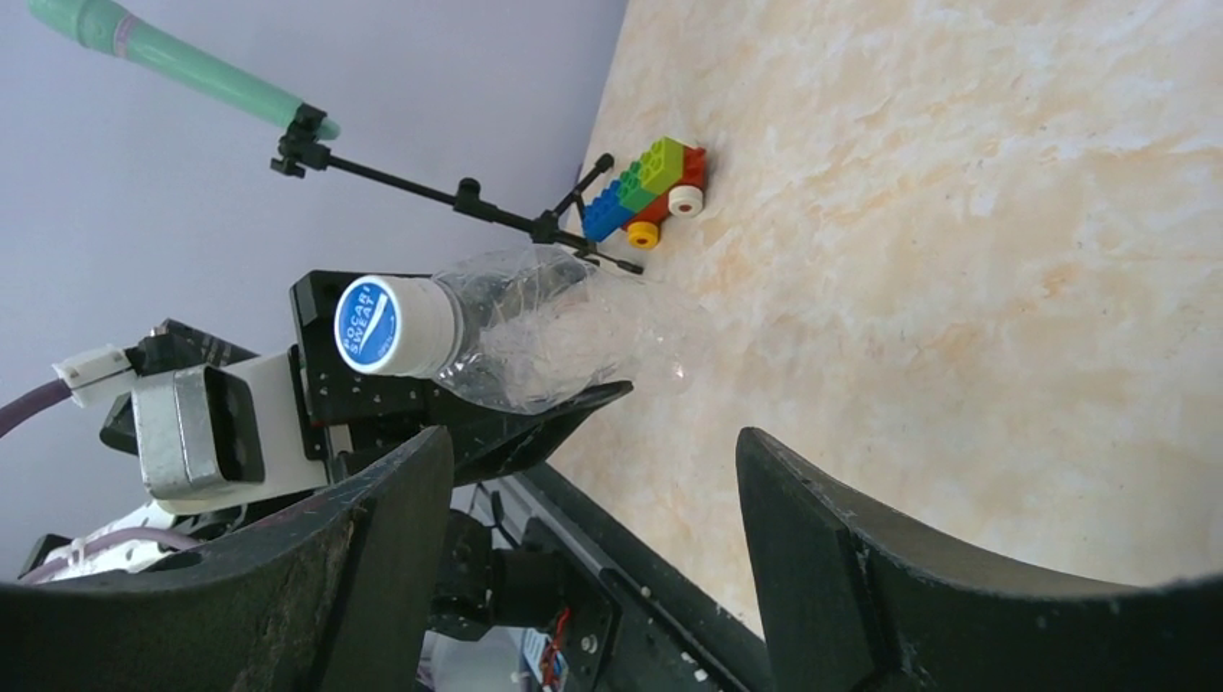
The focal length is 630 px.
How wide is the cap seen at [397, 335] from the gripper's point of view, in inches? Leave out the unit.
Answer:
1.4
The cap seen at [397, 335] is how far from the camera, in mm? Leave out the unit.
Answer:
176
